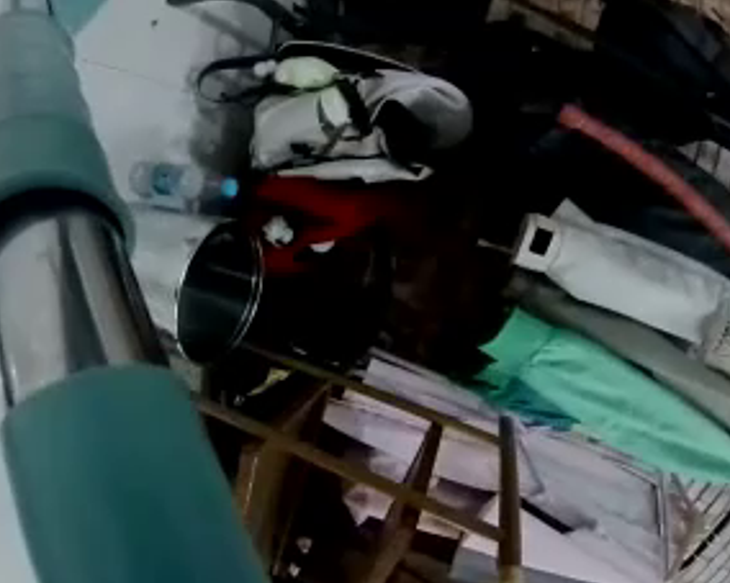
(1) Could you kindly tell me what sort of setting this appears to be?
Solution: It appears to be a messy, cluttered area with a pale surface visible at the upper left.
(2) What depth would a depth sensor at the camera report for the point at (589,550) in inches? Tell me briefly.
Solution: Roughly 25.3 inches from the viewpoint.
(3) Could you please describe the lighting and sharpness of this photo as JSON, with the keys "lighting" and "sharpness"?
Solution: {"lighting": "dim, with deep shadows", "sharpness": "somewhat blurry"}
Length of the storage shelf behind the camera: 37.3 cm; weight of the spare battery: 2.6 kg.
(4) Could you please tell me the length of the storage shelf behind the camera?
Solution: The storage shelf behind the camera is 37.3 cm long.
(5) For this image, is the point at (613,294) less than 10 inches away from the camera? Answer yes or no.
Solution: No.
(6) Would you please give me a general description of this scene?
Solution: The photo shows a cluttered space with many items packed closely together, including a pale bag, a clear plastic bottle, a round metal-rimmed container and some green material. A thick pole with teal and shiny metallic sections runs down the left side. Near the bottom there is a brownish frame of bars with pale, flat items around it.
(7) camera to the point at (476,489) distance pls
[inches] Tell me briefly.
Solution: Looks like 30.5 inches.
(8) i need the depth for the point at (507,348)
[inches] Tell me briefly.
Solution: Its depth is about 23.1 inches.
